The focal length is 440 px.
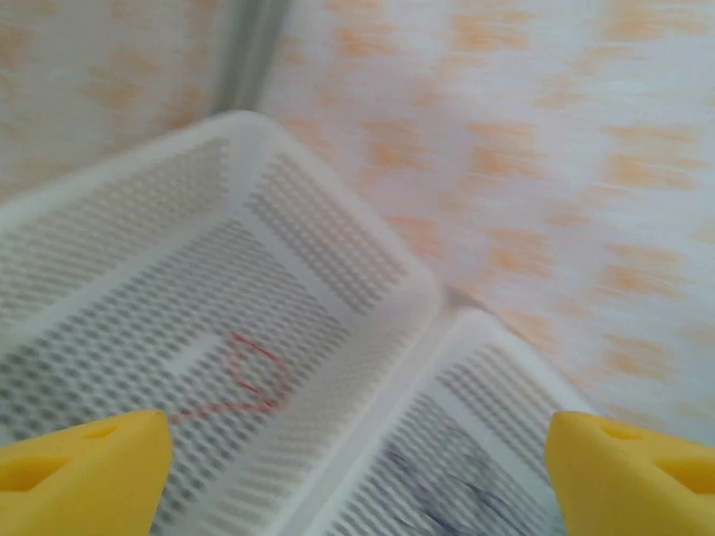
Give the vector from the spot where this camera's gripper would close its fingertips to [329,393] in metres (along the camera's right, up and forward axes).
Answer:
(-0.020, -0.068, 0.269)

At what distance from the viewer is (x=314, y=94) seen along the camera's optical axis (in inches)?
15.25

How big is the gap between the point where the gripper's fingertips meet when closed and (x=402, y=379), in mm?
248

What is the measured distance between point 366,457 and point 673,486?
0.828 feet

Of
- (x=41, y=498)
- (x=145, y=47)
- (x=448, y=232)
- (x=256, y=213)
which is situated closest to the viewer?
(x=41, y=498)

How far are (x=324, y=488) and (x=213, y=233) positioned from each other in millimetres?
269

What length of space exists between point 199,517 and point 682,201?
0.401 meters

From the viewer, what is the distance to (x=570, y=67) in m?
0.278

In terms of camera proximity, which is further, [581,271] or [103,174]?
[581,271]

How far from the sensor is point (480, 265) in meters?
0.407

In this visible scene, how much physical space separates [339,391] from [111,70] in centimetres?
27.9

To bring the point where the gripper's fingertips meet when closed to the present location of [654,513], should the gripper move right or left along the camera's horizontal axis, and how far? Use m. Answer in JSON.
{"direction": "right", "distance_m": 0.042}

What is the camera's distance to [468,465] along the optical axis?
435mm

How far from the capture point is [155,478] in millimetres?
89

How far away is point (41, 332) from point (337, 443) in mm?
242

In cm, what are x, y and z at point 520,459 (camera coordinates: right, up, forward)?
(17.3, -19.6, 44.9)

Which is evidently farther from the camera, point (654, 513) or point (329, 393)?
point (329, 393)

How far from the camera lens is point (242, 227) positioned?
1.505ft

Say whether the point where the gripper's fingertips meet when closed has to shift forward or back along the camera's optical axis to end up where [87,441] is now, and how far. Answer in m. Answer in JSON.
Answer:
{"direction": "back", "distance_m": 0.017}

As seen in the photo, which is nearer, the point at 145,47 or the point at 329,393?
the point at 145,47

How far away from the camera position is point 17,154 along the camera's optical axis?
26.7 cm

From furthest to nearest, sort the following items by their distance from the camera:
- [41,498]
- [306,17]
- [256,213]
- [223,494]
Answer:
[256,213]
[306,17]
[223,494]
[41,498]

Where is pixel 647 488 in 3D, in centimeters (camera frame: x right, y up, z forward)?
(4.3, -3.2, 6.4)

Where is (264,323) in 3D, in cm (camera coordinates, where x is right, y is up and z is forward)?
(-8.3, -5.1, 41.6)

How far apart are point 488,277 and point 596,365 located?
0.130 meters

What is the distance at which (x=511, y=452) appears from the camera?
0.450m

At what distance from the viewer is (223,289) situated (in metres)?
0.415
